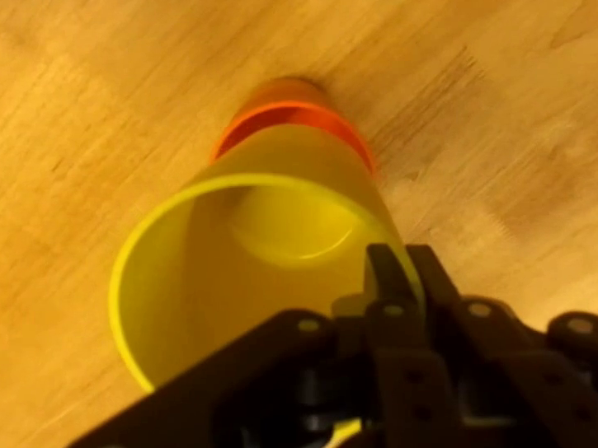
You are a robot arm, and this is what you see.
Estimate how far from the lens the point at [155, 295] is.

Estimated at 16.9 cm.

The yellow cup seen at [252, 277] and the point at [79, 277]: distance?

Just about 22.4 cm.

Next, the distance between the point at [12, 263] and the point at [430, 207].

Around 26.9 cm.

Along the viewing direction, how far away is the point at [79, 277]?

Close to 39.4 cm.

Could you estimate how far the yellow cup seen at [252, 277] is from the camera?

Maybe 21.1 cm.

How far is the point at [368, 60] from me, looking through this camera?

Roughly 33.6 cm from the viewpoint.

